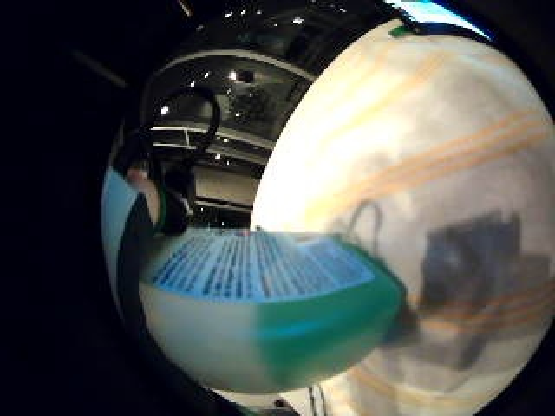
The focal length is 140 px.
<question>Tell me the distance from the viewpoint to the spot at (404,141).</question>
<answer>3.1 in</answer>
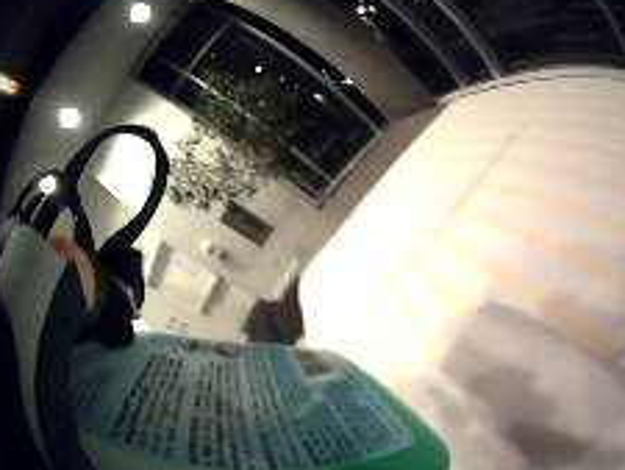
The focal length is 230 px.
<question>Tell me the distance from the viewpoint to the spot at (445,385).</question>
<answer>6.1 in</answer>
